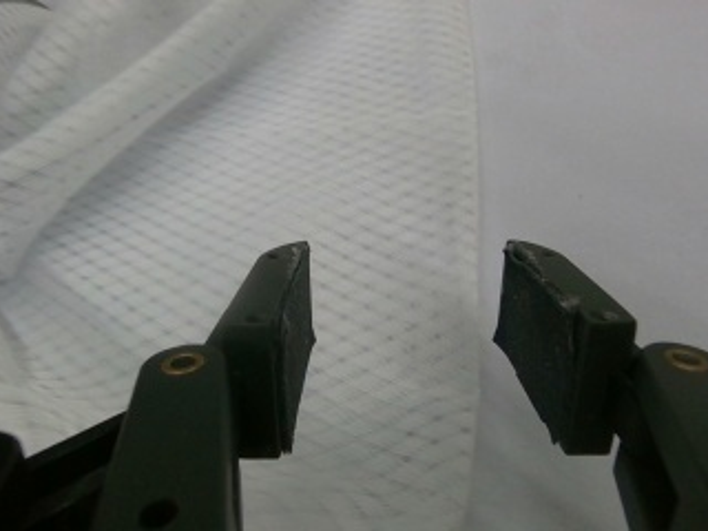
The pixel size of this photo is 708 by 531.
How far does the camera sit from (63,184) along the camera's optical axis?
0.186 metres

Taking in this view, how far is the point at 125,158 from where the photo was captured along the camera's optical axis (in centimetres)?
19.6

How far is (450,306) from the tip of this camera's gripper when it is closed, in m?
0.036

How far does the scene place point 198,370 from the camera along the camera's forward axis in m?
0.069

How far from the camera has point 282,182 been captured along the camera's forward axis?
184mm

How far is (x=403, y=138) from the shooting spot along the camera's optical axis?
18.2cm

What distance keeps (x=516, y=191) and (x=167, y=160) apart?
136mm

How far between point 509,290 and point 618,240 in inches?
2.72

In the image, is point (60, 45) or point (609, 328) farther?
point (60, 45)

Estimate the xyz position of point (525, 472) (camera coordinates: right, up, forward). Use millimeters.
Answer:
(43, -52, 118)

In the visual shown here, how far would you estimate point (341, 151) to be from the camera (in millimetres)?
186

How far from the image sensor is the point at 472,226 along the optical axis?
156mm

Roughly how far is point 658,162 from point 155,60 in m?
0.190

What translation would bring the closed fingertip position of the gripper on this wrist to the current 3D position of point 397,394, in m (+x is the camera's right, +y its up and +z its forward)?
(-0.003, -0.030, 0.023)

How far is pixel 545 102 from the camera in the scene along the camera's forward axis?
0.174 metres

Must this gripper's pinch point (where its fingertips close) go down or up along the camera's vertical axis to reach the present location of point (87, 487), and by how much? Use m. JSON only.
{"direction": "down", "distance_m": 0.021}

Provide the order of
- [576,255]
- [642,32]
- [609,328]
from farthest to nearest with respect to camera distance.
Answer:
[642,32] → [576,255] → [609,328]

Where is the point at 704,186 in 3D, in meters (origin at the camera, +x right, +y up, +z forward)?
(0.110, 0.025, 0.143)

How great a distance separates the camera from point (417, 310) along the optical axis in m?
0.146

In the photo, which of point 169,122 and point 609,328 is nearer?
point 609,328

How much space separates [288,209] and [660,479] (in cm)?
14.2

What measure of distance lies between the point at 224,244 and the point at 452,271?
81 mm

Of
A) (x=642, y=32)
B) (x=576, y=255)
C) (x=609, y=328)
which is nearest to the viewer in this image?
(x=609, y=328)

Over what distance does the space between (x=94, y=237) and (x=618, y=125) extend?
0.636 feet

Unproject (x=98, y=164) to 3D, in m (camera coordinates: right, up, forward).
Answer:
(-0.098, 0.039, 0.191)

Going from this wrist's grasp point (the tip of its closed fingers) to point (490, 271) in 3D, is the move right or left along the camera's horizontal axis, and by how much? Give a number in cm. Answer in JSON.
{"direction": "right", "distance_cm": 2.7}

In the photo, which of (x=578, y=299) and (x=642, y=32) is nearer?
(x=578, y=299)
